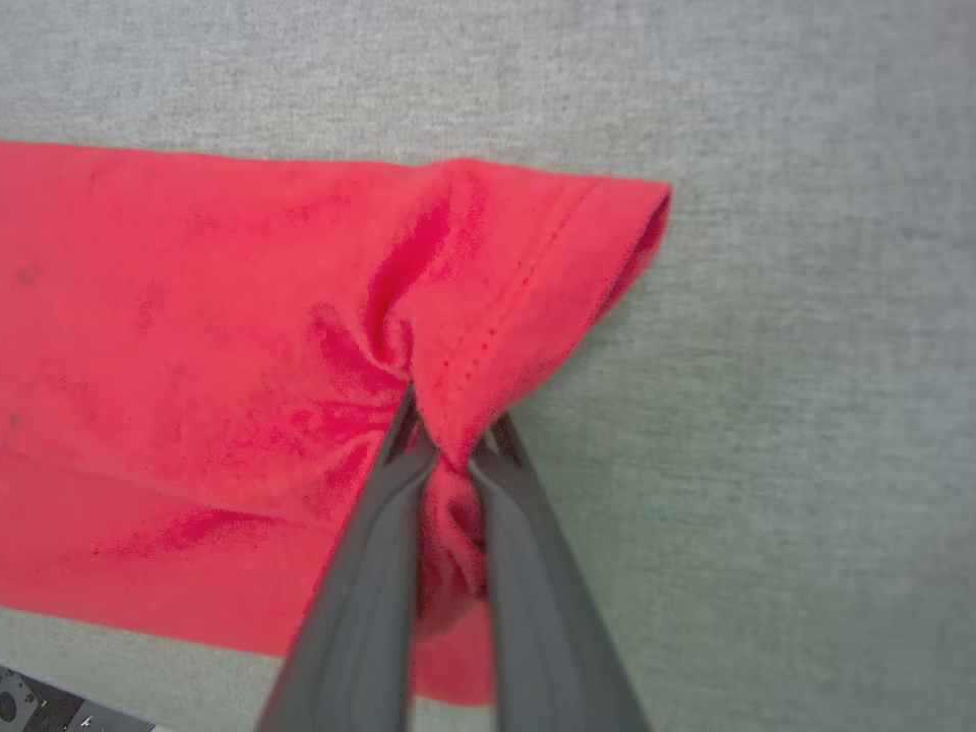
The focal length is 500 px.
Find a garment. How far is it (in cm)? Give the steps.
Location: (62, 486)
Endpoints: (175, 637), (234, 159)
Span in the image = √((234 - 175)² + (637 - 159)²) = 482 px
Physical span ≈ 14.4 cm
Depth = focal length · physical span / span in the image = 500 · 14.4 / 482 = 14.9 cm
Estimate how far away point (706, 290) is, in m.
0.110
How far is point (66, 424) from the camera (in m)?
0.141
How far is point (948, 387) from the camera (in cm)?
10.0
